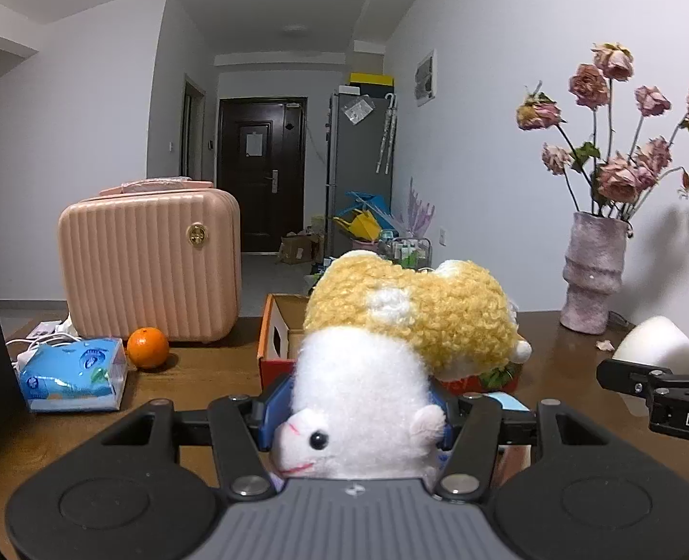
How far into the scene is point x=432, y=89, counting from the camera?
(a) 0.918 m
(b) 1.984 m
b
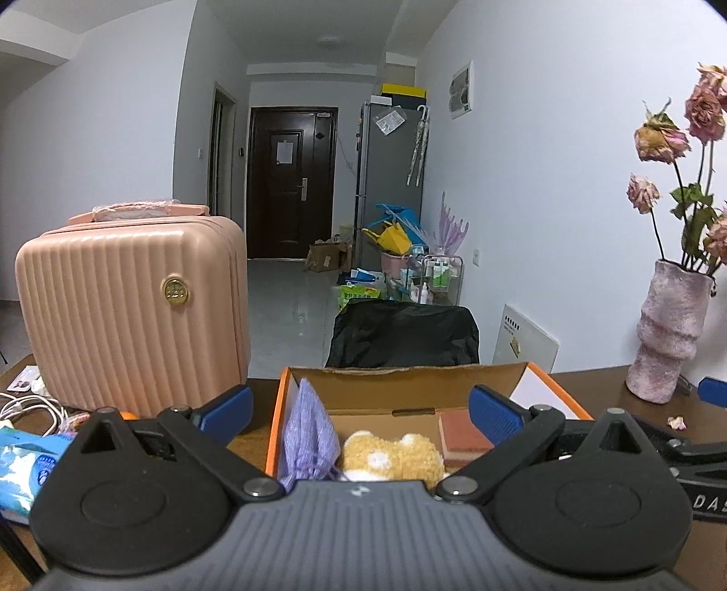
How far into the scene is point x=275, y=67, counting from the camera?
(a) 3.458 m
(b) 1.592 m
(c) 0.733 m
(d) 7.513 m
a
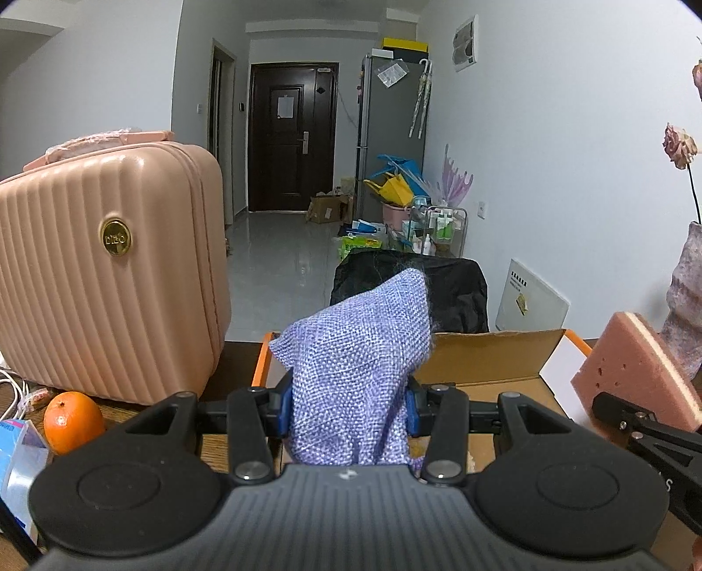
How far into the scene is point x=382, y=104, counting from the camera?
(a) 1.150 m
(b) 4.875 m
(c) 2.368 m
c
